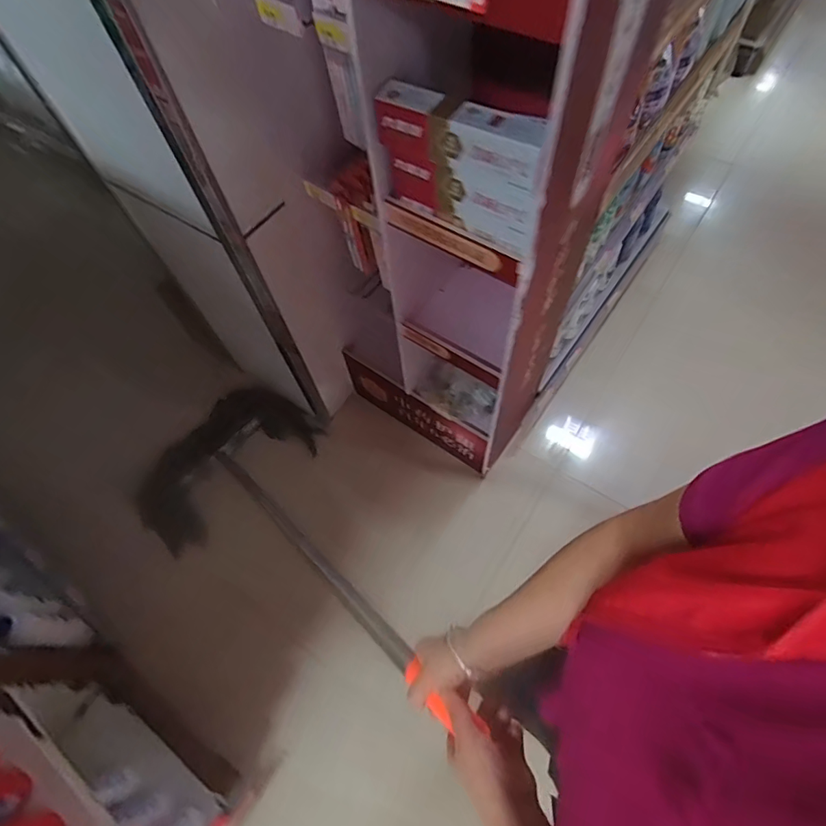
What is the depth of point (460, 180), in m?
0.597
